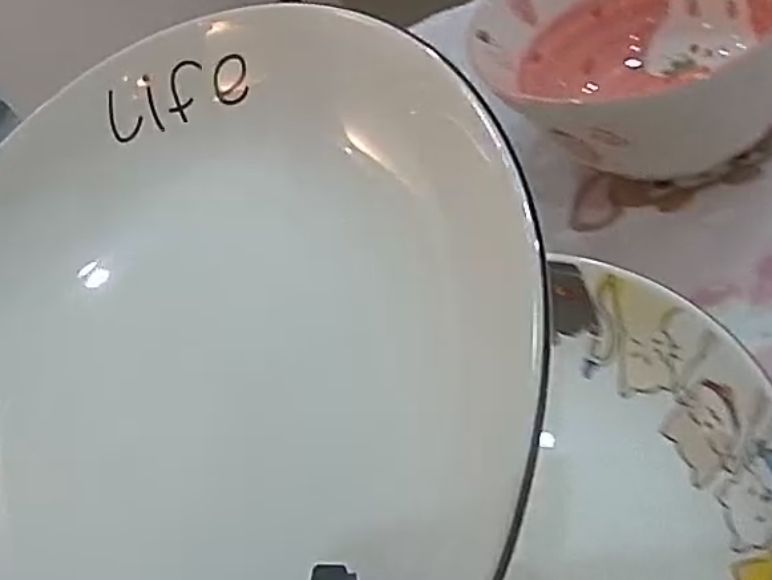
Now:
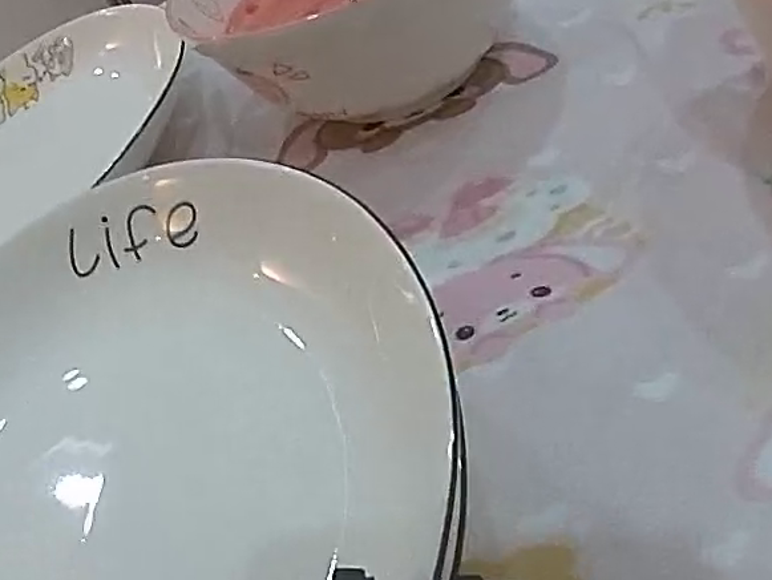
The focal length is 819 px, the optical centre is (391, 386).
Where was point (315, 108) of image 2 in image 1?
[616, 168]
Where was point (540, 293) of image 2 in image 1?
out of view
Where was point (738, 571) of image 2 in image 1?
out of view
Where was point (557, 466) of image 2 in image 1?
out of view
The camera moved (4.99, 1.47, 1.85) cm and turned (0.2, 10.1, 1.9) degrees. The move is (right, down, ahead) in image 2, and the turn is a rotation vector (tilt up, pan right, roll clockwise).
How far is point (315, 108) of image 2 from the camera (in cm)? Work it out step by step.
Match in image 1: (616, 168)
Lens distortion: too large to triangulate
Estimated depth ≈ 24.0 cm
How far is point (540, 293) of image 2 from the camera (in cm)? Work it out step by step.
Match in image 1: out of view, so can't triangulate
Estimated depth ≈ 19.8 cm
